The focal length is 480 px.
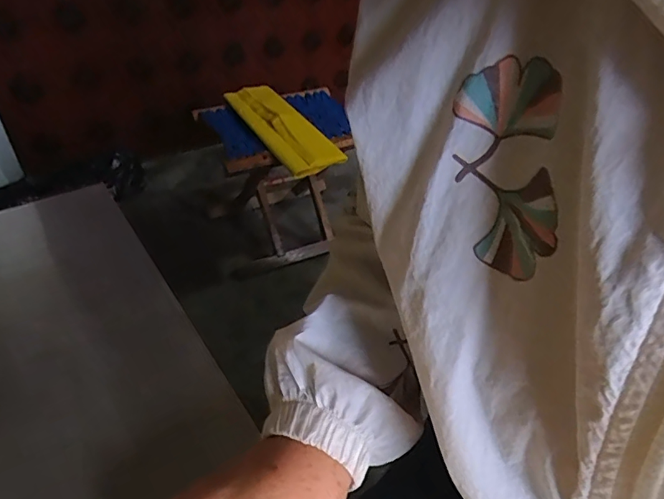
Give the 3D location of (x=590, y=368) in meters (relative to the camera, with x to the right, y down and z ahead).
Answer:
(0.081, 0.037, 0.149)

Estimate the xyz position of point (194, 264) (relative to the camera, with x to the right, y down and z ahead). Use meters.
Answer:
(-0.291, 0.031, 1.005)

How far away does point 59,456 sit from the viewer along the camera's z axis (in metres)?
0.293

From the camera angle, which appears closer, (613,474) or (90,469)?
(613,474)

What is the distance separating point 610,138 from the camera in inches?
5.39

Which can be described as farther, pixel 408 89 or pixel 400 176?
pixel 400 176

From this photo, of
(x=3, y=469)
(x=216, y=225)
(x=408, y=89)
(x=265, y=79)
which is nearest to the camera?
(x=408, y=89)

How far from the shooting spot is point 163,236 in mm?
1020

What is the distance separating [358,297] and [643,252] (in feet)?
0.602

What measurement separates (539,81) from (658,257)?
0.072m

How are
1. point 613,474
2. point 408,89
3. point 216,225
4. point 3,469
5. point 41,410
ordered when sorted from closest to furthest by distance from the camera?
point 613,474 → point 408,89 → point 3,469 → point 41,410 → point 216,225

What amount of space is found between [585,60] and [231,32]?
104.7 centimetres

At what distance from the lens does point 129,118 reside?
40.46 inches

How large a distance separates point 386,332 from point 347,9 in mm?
1271

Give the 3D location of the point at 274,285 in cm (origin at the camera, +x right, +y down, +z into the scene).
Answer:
(-12.3, 7.6, 101.2)

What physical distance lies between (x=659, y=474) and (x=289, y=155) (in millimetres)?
753

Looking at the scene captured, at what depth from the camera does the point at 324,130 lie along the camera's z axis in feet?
3.099

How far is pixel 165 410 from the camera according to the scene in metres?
0.322

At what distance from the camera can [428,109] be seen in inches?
7.34

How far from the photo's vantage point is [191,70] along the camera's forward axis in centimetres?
104.1

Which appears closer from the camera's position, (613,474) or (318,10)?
(613,474)

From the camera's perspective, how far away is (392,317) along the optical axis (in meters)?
0.291

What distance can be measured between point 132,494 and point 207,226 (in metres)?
0.828
